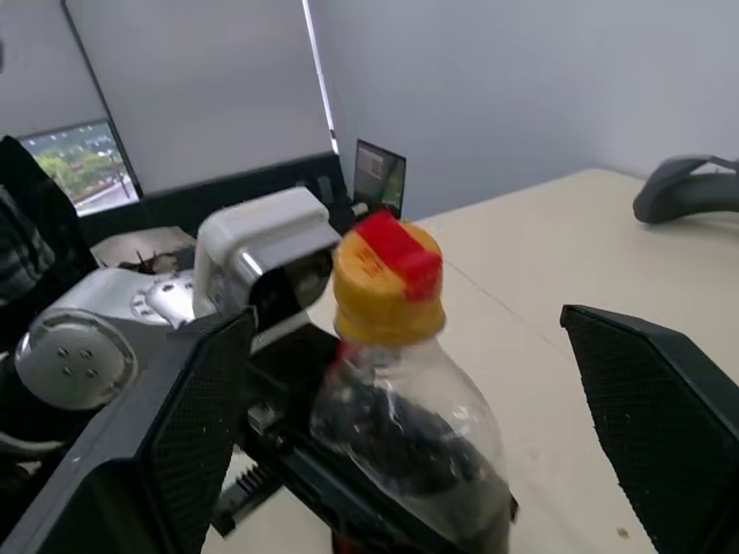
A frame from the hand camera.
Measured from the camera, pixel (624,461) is 3.2in away.
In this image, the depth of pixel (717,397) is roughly 2.4in.
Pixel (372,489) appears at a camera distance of 5.1in.
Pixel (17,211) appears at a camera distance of 36.3in.
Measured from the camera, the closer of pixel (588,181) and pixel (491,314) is pixel (491,314).
